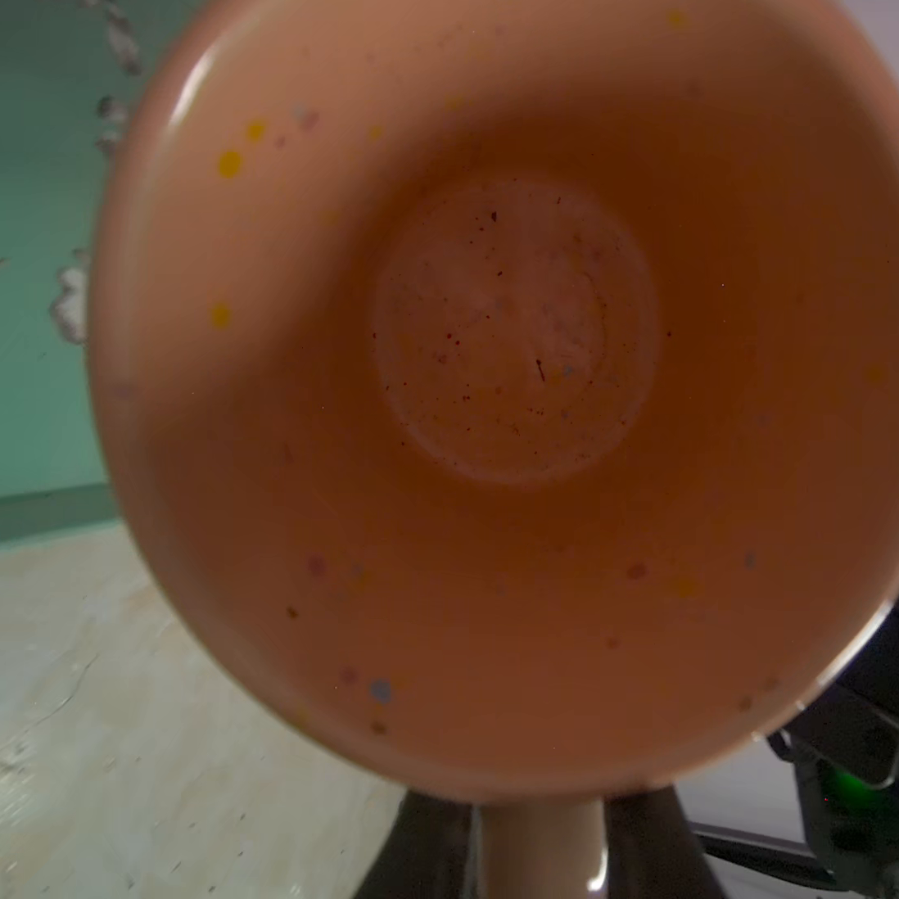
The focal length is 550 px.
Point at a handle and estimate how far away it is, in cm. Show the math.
Position in the image: (538, 851)
Endpoints: (479, 848), (606, 848)
Size in pixels = 606 - 479 = 127 px
Actual size ≈ 1.4 cm
Depth = focal length * actual size / size in pixels = 550 * 1.4 / 127 = 6.1 cm
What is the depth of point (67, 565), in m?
0.203
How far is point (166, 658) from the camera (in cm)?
24.1
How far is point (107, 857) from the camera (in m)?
0.215
